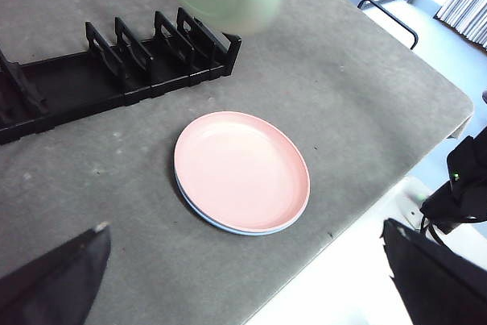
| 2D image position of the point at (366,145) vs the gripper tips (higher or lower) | higher |
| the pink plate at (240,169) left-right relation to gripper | left |
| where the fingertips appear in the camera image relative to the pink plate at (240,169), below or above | below |
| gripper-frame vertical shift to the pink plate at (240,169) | down by 0.155 meters |
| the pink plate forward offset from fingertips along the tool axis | 0.390 meters |
